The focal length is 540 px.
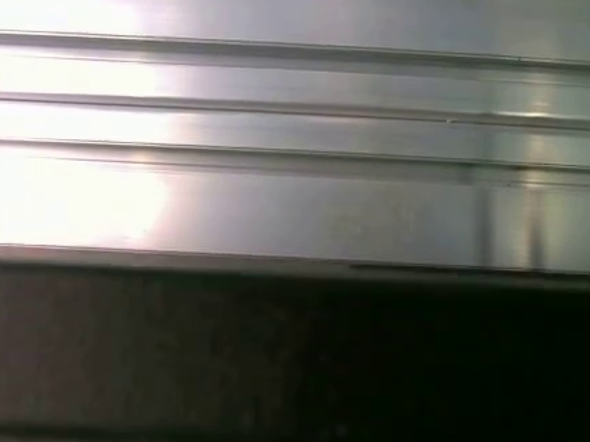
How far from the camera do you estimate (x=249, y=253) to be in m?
0.211

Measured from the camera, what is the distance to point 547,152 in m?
0.203

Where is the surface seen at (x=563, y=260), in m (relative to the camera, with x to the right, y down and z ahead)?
(0.105, 0.015, 0.200)

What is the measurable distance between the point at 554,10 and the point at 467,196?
0.254 feet

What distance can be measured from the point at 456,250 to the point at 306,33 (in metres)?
0.101

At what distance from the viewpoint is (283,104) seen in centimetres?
21.0

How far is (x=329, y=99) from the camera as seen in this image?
0.208 m

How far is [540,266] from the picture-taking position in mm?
200

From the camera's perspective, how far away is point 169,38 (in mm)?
212

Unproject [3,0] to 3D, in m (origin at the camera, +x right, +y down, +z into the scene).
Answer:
(-0.110, -0.083, 0.218)

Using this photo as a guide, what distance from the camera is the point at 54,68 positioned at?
21.8 centimetres

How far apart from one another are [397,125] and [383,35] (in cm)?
3.3

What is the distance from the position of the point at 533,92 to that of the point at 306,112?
0.088 metres

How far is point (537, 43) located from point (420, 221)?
0.264ft

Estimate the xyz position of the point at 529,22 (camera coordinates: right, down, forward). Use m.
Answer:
(0.089, -0.075, 0.199)

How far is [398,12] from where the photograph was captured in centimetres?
20.3

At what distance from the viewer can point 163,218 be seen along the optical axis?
215mm

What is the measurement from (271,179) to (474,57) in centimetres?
9.0
